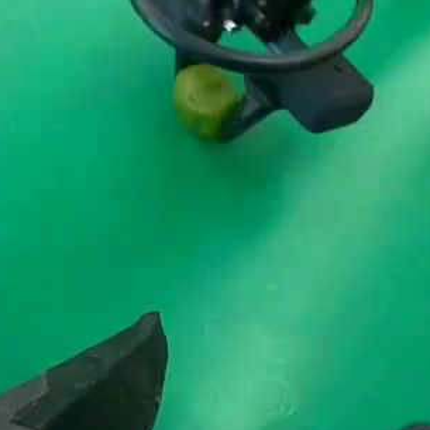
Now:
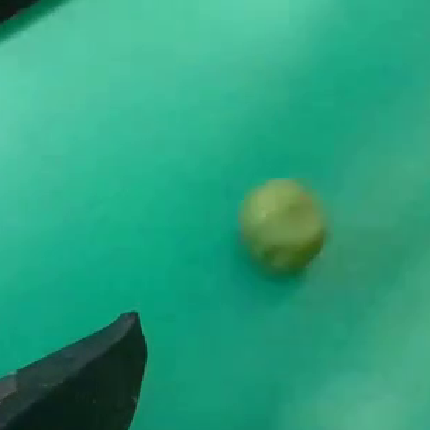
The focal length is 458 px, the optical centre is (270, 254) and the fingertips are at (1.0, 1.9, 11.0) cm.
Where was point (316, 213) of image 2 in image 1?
[229, 89]
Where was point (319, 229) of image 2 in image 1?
[233, 100]
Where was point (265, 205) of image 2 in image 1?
[187, 83]
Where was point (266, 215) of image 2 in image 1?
[189, 90]
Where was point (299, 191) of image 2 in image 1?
[214, 74]
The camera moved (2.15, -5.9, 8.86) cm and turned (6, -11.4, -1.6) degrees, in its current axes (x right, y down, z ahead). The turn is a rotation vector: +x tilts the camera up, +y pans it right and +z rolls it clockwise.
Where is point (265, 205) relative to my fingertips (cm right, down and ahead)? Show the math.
Same point in image 1: (187, 83)
Lens distortion: small
With the camera's turn undone = (187, 83) rotated by (-6, 11.4, 1.6) degrees = (284, 137)
Parallax in y = 137 - 205 = -68 px
Pixels from centre = 137 - 254 = -117 px
Depth = (focal length * move down - pixels from centre * move ahead) / parallax = (458 * (-5.9) - (-117) * 8.86) / (-68) = (-2702.2 - (-1036.62)) / (-68) = -1665.58 / (-68) = 24.5 cm
Right of the camera = (x - centre x) * depth / focal length = (265 - 270) * 24.5 / 458 = -0.3 cm
Down from the camera = (y - centre y) * depth / focal length = (205 - 254) * 24.5 / 458 = -2.6 cm
Offset = (right, down, depth) - fingertips = (-0.3, -2.6, 24.5) - (1.0, 1.9, 11.0) = (-1.3, -4.5, 13.5) cm
Is that point where the fingertips would close? no
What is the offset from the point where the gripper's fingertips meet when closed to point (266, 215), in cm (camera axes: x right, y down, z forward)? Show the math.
Same point in image 1: (189, 90)
Lens distortion: small
With the camera's turn undone = (189, 90) rotated by (-6, 11.4, 1.6) degrees = (286, 143)
Parallax in y = 143 - 215 = -72 px
Pixels from centre = 143 - 254 = -111 px
Depth = (focal length * move down - pixels from centre * move ahead) / parallax = (458 * (-5.9) - (-111) * 8.86) / (-72) = (-2702.2 - (-983.46)) / (-72) = -1718.74 / (-72) = 23.9 cm
Right of the camera = (x - centre x) * depth / focal length = (266 - 270) * 23.9 / 458 = -0.2 cm
Down from the camera = (y - centre y) * depth / focal length = (215 - 254) * 23.9 / 458 = -2.0 cm
Offset = (right, down, depth) - fingertips = (-0.2, -2.0, 23.9) - (1.0, 1.9, 11.0) = (-1.2, -3.9, 12.9) cm
Is that point where the fingertips would close? no
